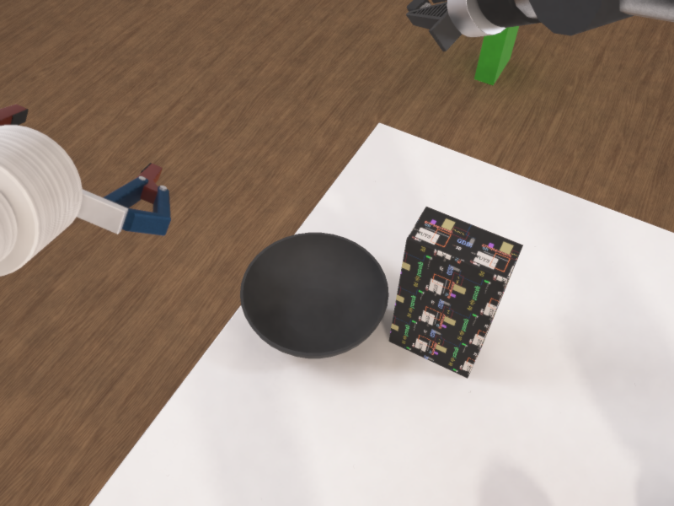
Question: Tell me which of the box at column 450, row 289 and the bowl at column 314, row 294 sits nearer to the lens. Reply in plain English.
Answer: The box at column 450, row 289 and the bowl at column 314, row 294 differ in depth, and the closer of them is the box.

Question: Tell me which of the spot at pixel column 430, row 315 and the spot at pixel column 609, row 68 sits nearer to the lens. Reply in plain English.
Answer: The spot at pixel column 430, row 315 and the spot at pixel column 609, row 68 differ in depth, and the closer of them is the spot at pixel column 430, row 315.

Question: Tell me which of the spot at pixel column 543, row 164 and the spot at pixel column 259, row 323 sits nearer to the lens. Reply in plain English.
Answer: The spot at pixel column 543, row 164 and the spot at pixel column 259, row 323 differ in depth, and the closer of them is the spot at pixel column 259, row 323.

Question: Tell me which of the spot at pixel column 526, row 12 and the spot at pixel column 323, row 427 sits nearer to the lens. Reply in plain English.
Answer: The spot at pixel column 526, row 12 and the spot at pixel column 323, row 427 differ in depth, and the closer of them is the spot at pixel column 526, row 12.

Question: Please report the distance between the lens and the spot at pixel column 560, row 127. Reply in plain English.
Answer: The camera depth at the spot at pixel column 560, row 127 is 230 cm.

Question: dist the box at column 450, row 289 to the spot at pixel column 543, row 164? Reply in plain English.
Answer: The distance from the box at column 450, row 289 to the spot at pixel column 543, row 164 is 176 cm.

